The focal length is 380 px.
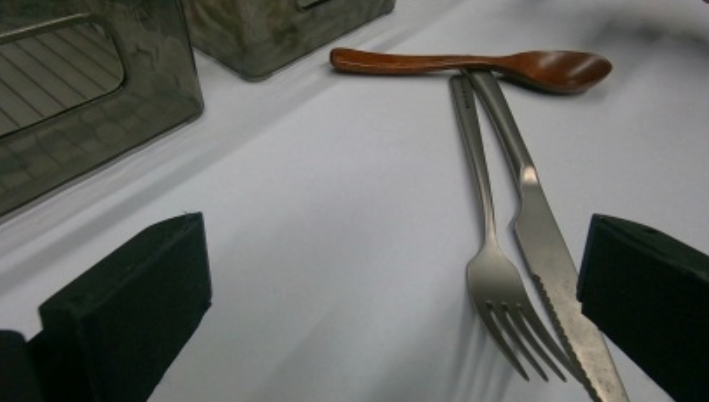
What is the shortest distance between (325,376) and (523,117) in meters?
0.188

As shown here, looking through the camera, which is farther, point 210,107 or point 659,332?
point 210,107

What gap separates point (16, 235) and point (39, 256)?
15mm

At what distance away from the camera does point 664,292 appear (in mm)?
67

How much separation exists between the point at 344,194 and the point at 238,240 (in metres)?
0.052

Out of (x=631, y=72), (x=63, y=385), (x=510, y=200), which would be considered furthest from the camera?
(x=631, y=72)

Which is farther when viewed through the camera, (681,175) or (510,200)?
(681,175)

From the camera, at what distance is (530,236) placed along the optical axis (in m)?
0.169

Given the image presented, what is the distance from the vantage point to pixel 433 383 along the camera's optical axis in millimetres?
130

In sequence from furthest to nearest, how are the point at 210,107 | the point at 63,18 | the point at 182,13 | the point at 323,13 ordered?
the point at 323,13
the point at 210,107
the point at 182,13
the point at 63,18

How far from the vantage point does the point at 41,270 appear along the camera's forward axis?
141 millimetres

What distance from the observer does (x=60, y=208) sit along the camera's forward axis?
0.519ft

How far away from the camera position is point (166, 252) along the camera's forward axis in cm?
7.0

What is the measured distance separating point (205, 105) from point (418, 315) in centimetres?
15.6

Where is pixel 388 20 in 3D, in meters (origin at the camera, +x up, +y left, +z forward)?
(0.139, -0.026, 0.291)

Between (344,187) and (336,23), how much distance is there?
13.1 cm

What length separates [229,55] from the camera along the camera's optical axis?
0.219 meters

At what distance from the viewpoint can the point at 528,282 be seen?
0.158 metres

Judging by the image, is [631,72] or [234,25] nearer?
[234,25]

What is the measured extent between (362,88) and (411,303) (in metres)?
0.138

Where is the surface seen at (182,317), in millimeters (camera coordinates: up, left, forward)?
(-23, 34, 75)

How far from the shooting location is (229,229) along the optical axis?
16.0 cm

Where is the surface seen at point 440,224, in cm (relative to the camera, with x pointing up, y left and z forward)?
(-1.1, -4.0, 17.3)
